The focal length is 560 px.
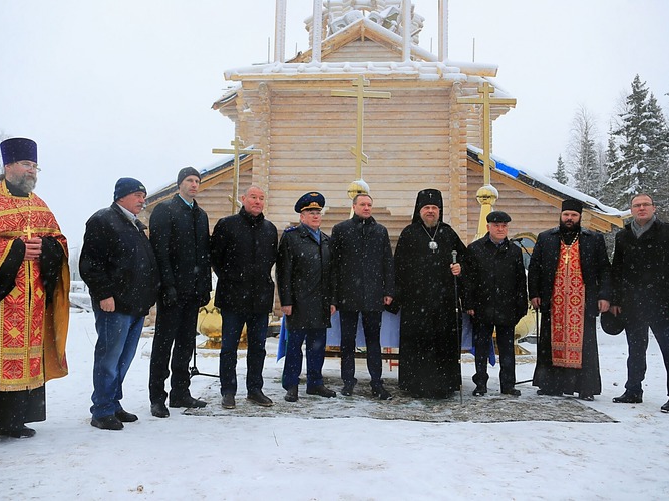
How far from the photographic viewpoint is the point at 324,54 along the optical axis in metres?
14.7

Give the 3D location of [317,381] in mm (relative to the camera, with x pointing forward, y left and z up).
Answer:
(5347, 164, -1257)

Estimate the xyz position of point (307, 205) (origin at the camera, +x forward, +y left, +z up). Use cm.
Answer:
(528, 26, 42)

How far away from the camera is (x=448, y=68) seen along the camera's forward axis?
35.3ft

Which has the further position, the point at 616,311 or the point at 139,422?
the point at 616,311

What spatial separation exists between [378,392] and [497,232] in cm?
197

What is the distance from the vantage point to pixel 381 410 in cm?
474

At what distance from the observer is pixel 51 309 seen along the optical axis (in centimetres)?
409

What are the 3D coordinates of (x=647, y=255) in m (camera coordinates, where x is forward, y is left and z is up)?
(5.28, -2.96, -0.04)

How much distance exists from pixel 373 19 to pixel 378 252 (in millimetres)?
15077

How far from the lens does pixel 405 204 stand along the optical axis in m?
11.2

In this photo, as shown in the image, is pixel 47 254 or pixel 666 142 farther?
pixel 666 142

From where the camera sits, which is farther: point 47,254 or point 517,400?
point 517,400

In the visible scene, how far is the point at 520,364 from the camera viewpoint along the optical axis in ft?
26.1

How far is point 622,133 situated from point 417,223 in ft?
78.4

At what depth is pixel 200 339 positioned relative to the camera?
11.8 meters

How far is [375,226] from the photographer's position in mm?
5382

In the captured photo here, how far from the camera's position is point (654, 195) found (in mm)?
23454

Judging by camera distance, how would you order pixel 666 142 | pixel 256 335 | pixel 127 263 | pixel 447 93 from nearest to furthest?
1. pixel 127 263
2. pixel 256 335
3. pixel 447 93
4. pixel 666 142

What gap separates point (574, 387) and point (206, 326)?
5540 mm

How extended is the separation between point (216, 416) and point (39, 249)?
182 centimetres

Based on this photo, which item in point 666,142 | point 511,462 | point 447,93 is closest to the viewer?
point 511,462

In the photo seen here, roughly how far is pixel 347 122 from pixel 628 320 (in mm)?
7513
